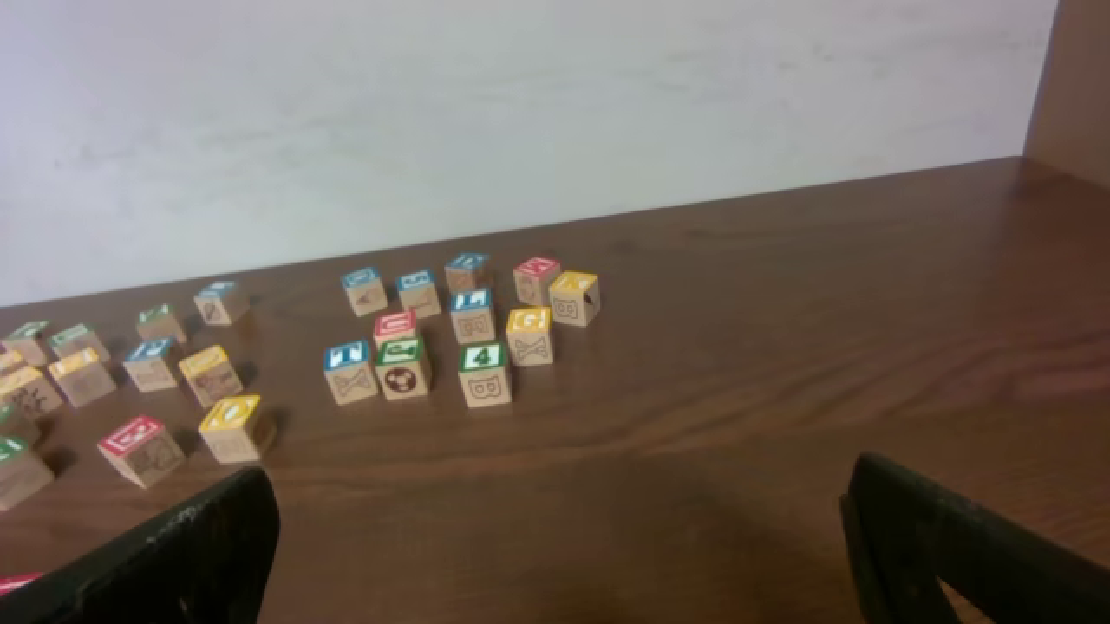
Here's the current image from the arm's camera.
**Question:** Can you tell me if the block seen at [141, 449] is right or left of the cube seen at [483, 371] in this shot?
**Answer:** Left

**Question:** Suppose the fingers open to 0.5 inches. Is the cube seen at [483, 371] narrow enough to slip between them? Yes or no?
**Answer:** No

